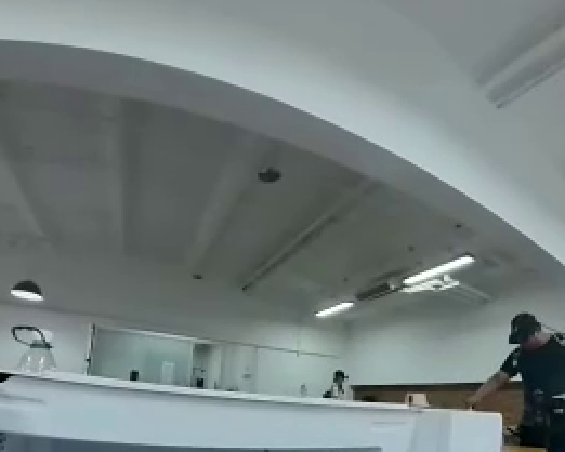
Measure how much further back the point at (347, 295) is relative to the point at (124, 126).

2.47 metres

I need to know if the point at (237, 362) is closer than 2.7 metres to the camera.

no

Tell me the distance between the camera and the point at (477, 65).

2.54 metres

